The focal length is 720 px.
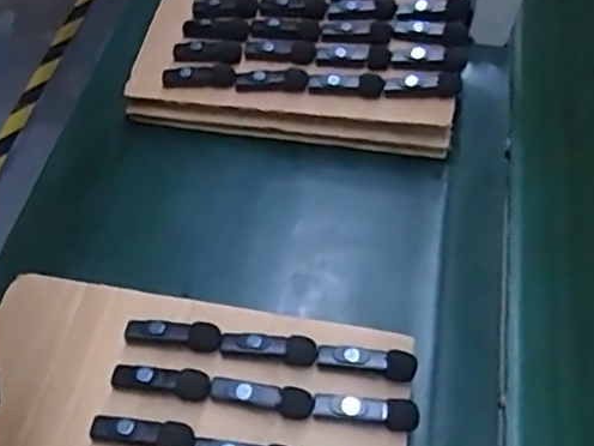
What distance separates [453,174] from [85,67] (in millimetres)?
1454

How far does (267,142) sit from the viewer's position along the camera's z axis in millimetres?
669

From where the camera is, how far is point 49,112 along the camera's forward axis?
1704 millimetres

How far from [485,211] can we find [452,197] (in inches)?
1.24

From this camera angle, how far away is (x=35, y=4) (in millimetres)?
1878

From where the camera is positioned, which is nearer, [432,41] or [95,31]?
[432,41]

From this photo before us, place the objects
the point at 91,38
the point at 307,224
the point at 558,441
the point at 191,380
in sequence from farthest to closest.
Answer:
the point at 91,38 → the point at 307,224 → the point at 558,441 → the point at 191,380

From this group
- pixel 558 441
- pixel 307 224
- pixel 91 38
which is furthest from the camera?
pixel 91 38

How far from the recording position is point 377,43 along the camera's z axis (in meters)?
0.658

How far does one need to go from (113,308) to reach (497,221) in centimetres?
31.7

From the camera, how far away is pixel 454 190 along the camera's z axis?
2.083 ft

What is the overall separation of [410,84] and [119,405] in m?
0.353

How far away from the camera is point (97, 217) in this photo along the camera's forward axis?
2.146 feet

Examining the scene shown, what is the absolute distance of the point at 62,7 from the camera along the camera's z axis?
187.4 cm

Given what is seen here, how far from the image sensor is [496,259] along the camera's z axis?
1.952 ft

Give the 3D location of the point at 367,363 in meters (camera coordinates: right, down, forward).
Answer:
(0.045, 0.091, 0.481)

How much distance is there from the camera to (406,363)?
0.480 metres

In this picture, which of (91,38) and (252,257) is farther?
(91,38)

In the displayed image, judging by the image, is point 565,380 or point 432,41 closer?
point 565,380

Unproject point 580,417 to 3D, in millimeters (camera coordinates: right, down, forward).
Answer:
(207, 142, 556)

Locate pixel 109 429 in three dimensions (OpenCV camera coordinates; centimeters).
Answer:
(-11.9, 13.0, 45.9)

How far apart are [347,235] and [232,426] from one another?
0.201m

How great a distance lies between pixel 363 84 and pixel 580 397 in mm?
299
